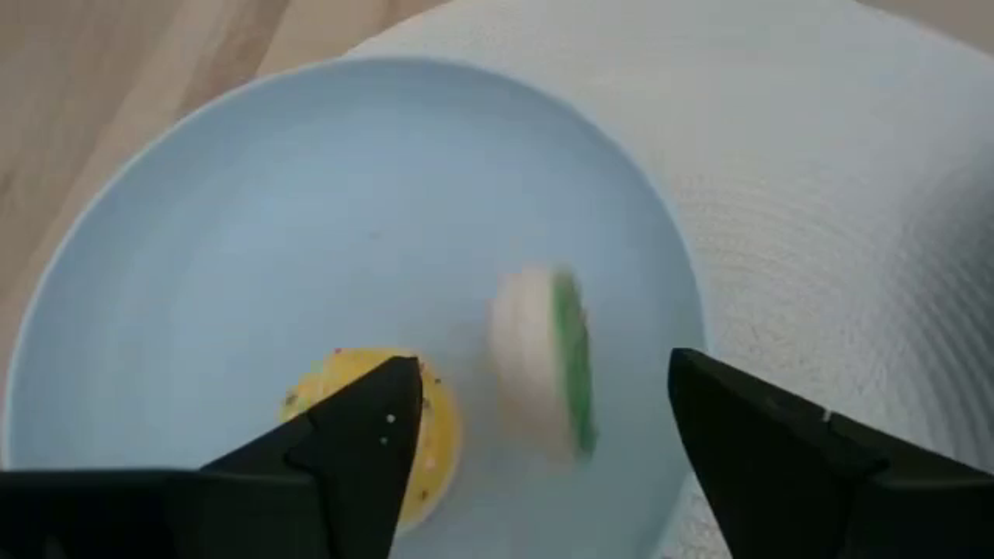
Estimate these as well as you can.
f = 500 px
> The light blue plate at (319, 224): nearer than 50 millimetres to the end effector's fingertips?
nope
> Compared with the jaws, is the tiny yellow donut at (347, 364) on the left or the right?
left
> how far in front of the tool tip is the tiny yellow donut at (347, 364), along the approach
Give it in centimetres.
~2.1 centimetres
